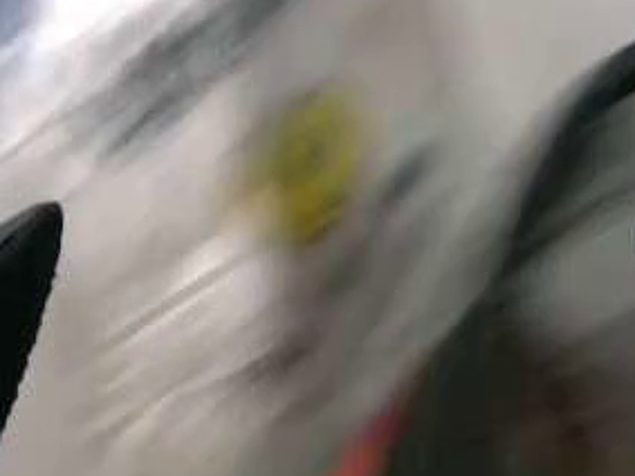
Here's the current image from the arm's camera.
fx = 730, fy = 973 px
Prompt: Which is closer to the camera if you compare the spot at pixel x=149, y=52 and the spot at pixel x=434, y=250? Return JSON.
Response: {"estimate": "spot at pixel x=149, y=52"}

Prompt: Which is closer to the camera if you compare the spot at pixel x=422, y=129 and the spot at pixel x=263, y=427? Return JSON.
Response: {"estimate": "spot at pixel x=263, y=427"}

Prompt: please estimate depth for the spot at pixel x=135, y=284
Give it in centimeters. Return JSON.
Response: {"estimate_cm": 43.0}

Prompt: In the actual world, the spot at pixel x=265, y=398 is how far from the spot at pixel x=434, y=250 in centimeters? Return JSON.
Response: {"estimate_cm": 16.1}

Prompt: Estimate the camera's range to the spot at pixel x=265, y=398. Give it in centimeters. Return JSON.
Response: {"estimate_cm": 42.0}

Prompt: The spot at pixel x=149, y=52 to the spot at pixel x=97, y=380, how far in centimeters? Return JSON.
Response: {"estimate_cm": 15.5}

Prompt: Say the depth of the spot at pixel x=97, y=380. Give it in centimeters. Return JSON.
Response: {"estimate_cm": 45.0}

